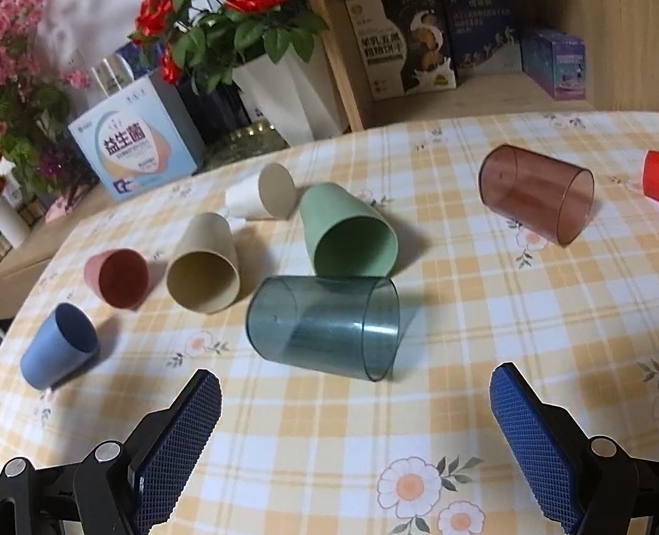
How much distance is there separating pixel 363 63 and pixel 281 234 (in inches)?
17.34

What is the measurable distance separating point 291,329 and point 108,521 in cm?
18.8

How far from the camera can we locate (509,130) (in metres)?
0.438

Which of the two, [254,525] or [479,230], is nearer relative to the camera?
[254,525]

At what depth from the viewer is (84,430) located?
29.1 centimetres

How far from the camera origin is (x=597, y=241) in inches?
10.48

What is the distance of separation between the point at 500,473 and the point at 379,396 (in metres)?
0.097

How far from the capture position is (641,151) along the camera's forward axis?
33.0 centimetres

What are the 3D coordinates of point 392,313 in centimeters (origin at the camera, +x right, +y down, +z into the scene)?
(4.4, 3.2, 25.8)

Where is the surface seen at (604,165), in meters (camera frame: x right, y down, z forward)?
(0.316, -0.122, 0.332)

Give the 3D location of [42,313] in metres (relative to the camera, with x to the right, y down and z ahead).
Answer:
(-0.499, 0.074, 0.495)

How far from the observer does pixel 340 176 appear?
1.527ft

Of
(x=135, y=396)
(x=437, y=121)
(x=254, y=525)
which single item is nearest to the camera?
(x=254, y=525)

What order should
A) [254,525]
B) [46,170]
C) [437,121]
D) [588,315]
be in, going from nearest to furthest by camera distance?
1. [254,525]
2. [588,315]
3. [437,121]
4. [46,170]

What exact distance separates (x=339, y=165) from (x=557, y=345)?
1.178 feet

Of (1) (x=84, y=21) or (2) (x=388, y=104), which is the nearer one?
(2) (x=388, y=104)

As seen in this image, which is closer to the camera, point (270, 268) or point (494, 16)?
point (270, 268)

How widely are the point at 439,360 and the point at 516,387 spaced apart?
158mm

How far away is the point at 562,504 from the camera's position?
0.057m

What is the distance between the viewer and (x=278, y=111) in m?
0.551

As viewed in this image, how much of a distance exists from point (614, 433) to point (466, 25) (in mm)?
748

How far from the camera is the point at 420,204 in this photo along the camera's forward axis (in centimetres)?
37.6

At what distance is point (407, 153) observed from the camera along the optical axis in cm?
45.9
